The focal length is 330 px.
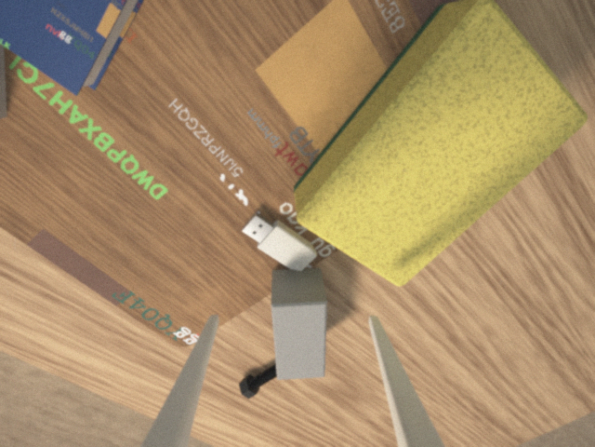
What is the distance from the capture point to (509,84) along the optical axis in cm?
11.6

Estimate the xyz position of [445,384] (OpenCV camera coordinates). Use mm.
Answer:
(114, 124, 257)

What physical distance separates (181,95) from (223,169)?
1.45 inches

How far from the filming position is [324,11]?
13.2cm

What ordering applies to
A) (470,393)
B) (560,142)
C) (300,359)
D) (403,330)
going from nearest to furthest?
(560,142), (300,359), (403,330), (470,393)

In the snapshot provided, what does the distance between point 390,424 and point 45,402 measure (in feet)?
6.099

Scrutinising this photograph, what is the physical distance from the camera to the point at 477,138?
0.408 feet

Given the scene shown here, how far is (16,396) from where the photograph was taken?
4.869 ft

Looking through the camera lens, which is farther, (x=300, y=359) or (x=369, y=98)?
(x=300, y=359)

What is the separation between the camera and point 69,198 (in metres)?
0.166

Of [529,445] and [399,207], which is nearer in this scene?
[399,207]

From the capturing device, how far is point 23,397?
149.0 centimetres

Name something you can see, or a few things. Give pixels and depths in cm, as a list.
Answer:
- block [298, 323]: 17.4 cm
- USB stick [280, 242]: 17.6 cm
- bolt [255, 382]: 23.1 cm
- sponge [436, 142]: 12.4 cm

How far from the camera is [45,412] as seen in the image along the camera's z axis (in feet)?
5.083

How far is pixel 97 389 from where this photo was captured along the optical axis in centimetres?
24.0

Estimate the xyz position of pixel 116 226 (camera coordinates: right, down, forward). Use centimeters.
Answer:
(-9.5, 0.2, 17.5)

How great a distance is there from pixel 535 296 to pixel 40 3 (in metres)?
0.290

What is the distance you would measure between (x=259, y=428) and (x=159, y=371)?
3.99 inches
